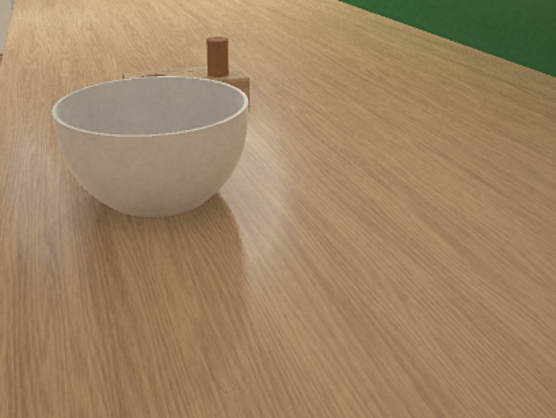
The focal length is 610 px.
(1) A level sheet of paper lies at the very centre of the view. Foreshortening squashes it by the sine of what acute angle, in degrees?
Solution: 27 degrees
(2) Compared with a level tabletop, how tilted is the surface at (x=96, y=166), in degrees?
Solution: 82 degrees
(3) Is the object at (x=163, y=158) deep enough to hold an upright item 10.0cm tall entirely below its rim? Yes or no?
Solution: No
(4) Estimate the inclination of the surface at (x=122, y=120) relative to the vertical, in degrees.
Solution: 14 degrees
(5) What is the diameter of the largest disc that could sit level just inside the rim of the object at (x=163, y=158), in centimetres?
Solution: 12.9cm
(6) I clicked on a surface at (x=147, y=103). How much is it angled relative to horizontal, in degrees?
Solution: 83 degrees
